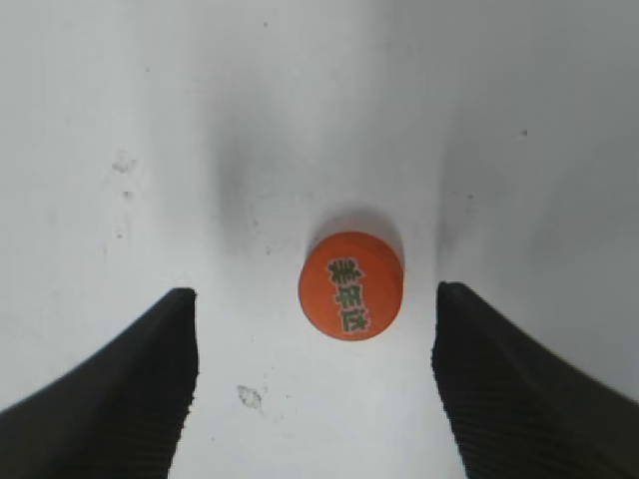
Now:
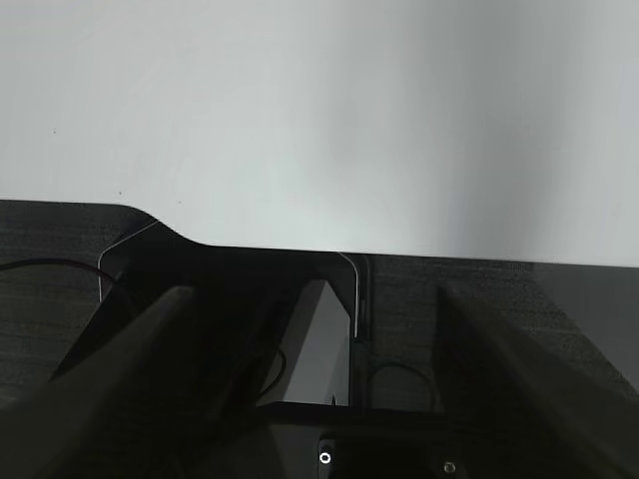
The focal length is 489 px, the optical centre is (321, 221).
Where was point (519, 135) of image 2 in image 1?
out of view
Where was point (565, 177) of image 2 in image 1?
out of view
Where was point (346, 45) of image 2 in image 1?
out of view
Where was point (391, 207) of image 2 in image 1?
out of view
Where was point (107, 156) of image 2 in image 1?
out of view
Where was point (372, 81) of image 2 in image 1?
out of view
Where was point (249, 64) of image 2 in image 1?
out of view
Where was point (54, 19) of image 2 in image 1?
out of view
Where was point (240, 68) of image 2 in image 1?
out of view
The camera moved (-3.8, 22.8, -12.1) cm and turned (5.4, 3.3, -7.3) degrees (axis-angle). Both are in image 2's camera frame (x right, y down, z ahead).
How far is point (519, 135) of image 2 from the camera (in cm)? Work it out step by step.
Match in image 1: out of view, so can't triangulate
Depth by eye ~ 27.7 cm
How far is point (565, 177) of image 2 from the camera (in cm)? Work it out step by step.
Match in image 1: out of view, so can't triangulate
Depth by eye ~ 27.8 cm
